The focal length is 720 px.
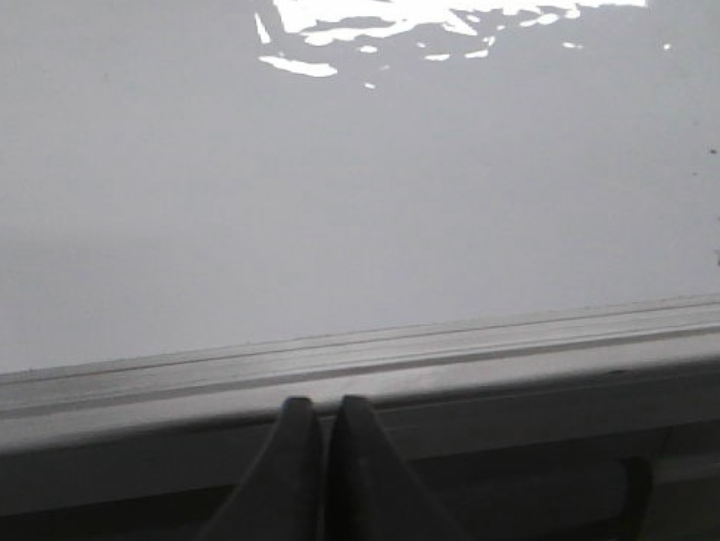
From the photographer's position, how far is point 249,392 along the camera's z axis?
0.19 m

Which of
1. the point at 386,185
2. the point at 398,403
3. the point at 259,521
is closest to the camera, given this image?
the point at 259,521

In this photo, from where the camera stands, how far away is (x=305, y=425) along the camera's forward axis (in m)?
0.10

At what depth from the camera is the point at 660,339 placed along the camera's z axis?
0.21 m

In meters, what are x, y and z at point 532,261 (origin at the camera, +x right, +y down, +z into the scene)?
(0.049, -0.003, 0.211)

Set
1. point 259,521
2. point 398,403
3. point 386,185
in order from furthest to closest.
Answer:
point 386,185, point 398,403, point 259,521

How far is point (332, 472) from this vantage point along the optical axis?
98 millimetres

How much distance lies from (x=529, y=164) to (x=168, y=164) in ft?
0.34

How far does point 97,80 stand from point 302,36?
59mm

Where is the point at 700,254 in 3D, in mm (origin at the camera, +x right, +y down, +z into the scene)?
(99, -5, 219)

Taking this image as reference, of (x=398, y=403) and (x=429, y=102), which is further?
(x=429, y=102)

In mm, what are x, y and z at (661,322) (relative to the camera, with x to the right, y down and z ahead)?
(85, 14, 212)

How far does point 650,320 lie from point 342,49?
0.384 ft

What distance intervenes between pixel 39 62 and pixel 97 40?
0.02 m

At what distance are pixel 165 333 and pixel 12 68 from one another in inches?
3.29

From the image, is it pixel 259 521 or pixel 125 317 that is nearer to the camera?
pixel 259 521

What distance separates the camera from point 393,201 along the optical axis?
206 millimetres

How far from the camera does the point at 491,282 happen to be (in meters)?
0.21

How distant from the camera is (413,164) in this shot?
208 millimetres

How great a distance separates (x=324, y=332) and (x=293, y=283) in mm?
16

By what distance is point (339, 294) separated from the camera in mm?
200

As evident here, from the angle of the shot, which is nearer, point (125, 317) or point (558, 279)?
point (125, 317)

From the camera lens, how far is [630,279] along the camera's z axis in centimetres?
21.5
